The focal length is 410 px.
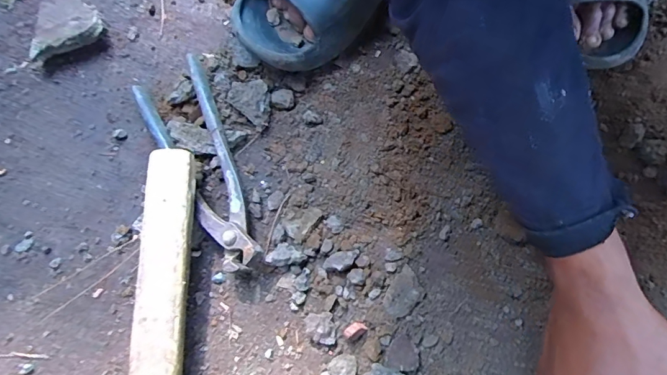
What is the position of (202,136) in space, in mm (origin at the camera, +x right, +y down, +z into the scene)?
(-119, -47, 391)

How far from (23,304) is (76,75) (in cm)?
22.8

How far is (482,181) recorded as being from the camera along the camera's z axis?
0.35 m

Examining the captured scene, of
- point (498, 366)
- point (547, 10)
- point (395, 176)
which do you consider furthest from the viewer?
point (395, 176)

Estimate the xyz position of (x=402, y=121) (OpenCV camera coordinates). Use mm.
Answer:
(66, -63, 385)

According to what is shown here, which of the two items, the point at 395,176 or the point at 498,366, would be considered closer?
the point at 498,366

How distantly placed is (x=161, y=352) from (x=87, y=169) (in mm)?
198

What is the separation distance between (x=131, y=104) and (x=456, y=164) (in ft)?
1.06

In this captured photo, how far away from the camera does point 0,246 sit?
379 millimetres

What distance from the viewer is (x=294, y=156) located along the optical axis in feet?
1.27

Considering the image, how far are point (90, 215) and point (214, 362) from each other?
0.17 metres

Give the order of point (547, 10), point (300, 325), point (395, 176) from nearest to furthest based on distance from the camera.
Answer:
point (547, 10), point (300, 325), point (395, 176)

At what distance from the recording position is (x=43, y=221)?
386 millimetres

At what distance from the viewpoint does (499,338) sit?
1.015 feet

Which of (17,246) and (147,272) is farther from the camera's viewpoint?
(17,246)

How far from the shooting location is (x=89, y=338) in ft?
1.14

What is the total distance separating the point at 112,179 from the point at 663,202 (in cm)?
49.0

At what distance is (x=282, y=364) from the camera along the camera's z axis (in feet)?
1.06

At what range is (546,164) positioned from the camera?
0.22m

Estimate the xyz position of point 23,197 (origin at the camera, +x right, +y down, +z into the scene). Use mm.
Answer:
(-273, 8, 396)

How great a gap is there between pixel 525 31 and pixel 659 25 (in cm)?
31.9

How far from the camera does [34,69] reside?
452 millimetres

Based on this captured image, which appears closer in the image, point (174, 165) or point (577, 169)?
point (577, 169)
